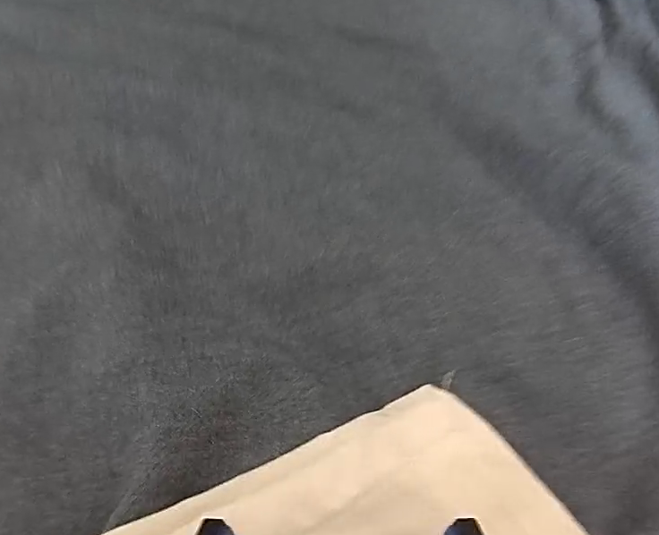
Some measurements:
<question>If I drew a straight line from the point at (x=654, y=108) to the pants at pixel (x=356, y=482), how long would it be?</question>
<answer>~31.0 centimetres</answer>
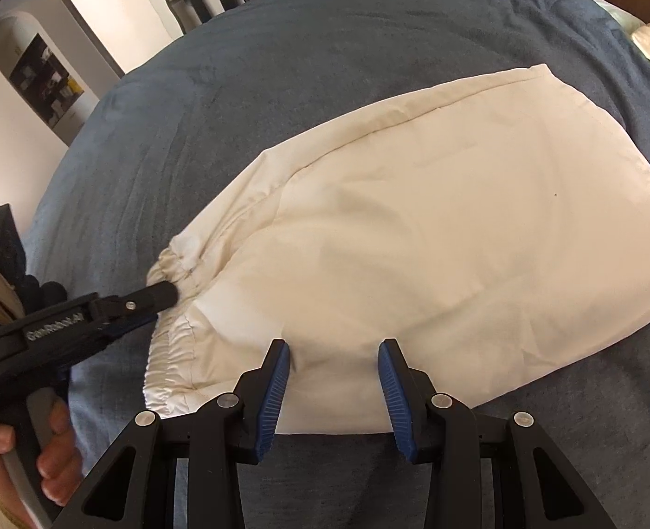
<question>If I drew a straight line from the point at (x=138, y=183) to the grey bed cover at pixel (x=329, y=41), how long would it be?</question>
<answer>~30.4 centimetres</answer>
